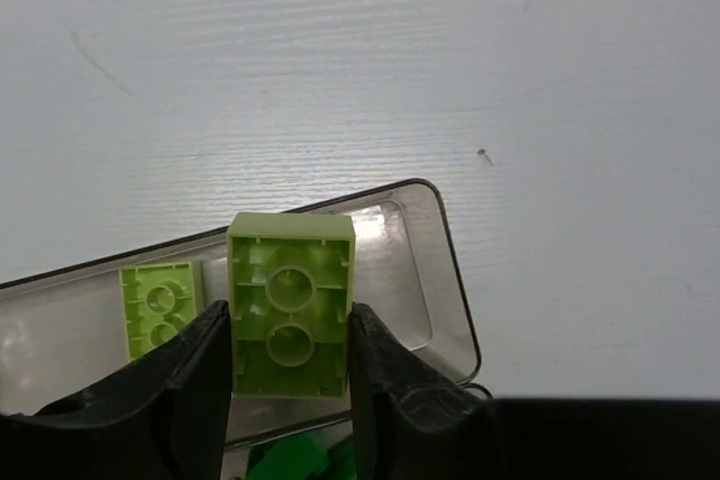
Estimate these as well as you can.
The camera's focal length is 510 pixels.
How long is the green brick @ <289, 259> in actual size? roughly 5.1 centimeters
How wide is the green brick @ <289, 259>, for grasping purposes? roughly 3.2 centimeters
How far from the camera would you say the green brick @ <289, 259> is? roughly 13.7 centimeters
